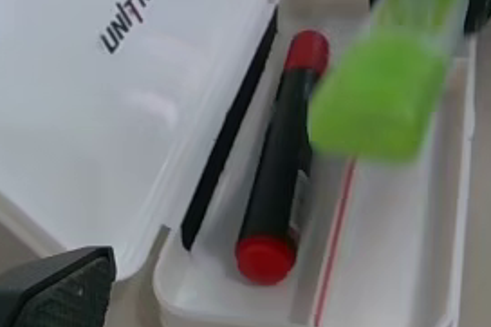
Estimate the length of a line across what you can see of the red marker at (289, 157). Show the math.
Real span ~ 1.7 cm
Opposite edges: (262, 152), (309, 162)
Span in pixels = sqrt((309 - 262)**2 + (162 - 152)**2) = 48 px
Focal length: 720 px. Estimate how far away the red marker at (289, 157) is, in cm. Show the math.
Distance from the camera = focal length * real span / span in pixels = 720 * 1.7 / 48 = 25.5 cm
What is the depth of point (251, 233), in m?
0.22
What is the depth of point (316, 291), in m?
0.22
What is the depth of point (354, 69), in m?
0.18
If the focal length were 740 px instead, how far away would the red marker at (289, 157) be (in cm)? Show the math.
Distance from the camera = focal length * real span / span in pixels = 740 * 1.7 / 48 = 26.2 cm
